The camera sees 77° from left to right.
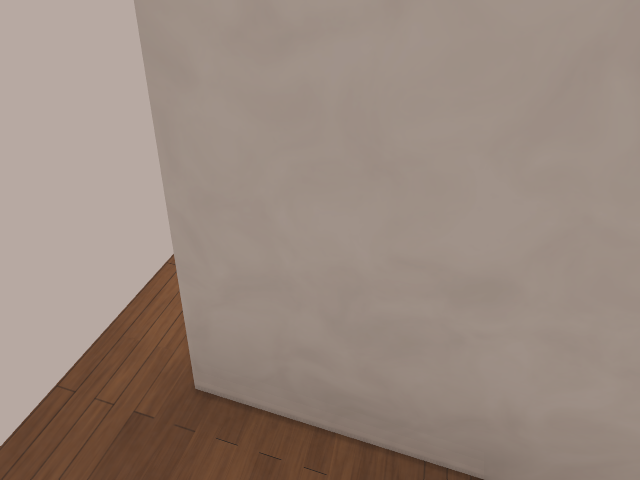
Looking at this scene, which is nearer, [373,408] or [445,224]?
[445,224]

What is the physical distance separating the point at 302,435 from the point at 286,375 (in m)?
0.455

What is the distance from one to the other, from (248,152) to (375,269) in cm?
65.3

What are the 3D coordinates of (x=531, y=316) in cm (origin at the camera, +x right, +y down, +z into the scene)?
(79.6, 28.8, 151.3)

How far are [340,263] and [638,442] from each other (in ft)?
5.052

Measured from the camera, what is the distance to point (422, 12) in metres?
1.041

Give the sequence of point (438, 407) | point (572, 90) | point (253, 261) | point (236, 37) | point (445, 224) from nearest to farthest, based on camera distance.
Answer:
1. point (572, 90)
2. point (236, 37)
3. point (445, 224)
4. point (253, 261)
5. point (438, 407)

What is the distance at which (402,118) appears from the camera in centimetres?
121.1

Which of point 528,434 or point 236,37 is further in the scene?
point 528,434

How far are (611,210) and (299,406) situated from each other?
1.813 meters

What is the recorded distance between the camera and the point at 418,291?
158.5cm

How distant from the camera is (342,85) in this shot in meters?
1.200

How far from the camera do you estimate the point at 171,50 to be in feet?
4.181

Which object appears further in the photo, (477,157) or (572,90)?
(477,157)

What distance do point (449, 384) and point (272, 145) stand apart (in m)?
1.341

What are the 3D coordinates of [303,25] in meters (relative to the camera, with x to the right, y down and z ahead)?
(-0.046, -0.604, 1.132)

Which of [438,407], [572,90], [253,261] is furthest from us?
[438,407]

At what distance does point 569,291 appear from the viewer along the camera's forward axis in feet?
4.620

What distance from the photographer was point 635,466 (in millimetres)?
1855

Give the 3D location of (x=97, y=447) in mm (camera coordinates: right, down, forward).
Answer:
(-1205, 1124, 2177)

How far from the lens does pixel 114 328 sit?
9.158 feet

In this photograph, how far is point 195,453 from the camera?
7.230ft

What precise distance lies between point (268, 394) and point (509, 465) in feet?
4.399
